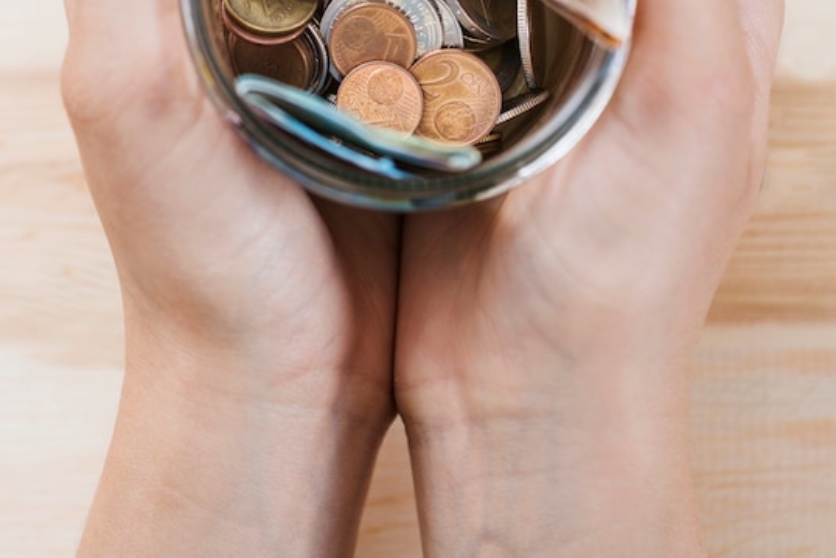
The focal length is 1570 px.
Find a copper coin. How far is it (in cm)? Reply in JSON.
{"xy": [456, 97], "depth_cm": 29.2}
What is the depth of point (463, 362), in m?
0.31
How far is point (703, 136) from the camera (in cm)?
27.8
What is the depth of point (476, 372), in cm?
31.2
